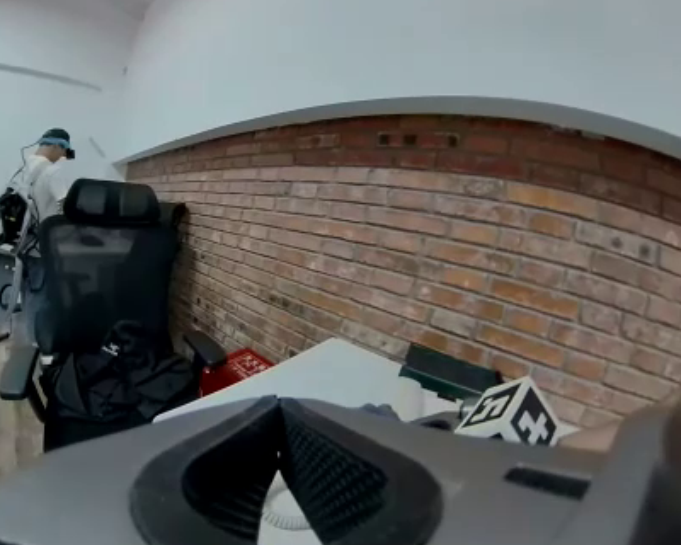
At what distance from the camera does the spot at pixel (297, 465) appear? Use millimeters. Estimated at 91 millimeters.
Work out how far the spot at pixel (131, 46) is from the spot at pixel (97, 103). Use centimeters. It's about 74.0 centimeters.
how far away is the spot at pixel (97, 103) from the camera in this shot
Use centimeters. Estimated at 141.8 centimeters.
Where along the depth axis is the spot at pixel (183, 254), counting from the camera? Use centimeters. The camera is 126.7 centimeters from the spot at pixel (183, 254).
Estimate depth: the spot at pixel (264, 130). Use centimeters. 95.2 centimeters.
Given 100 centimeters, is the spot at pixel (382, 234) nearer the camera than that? yes
